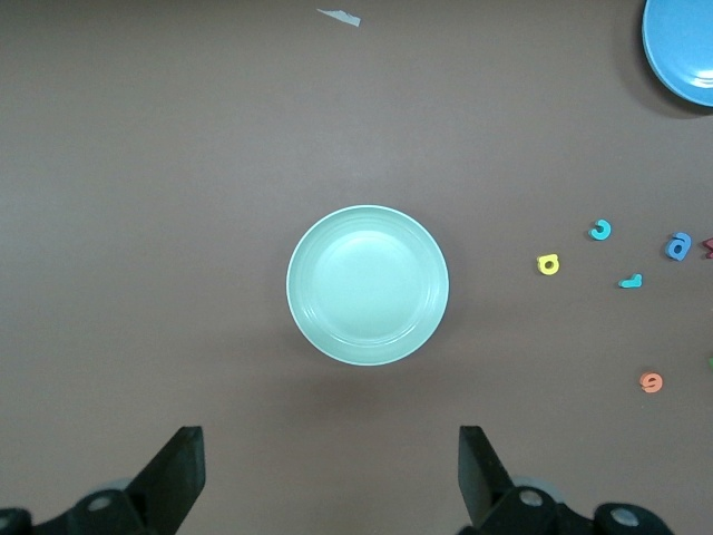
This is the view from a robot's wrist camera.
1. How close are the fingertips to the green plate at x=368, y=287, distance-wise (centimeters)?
Roughly 38.4 centimeters
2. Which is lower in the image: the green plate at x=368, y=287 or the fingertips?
The fingertips
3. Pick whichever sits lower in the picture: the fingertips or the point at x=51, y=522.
The point at x=51, y=522
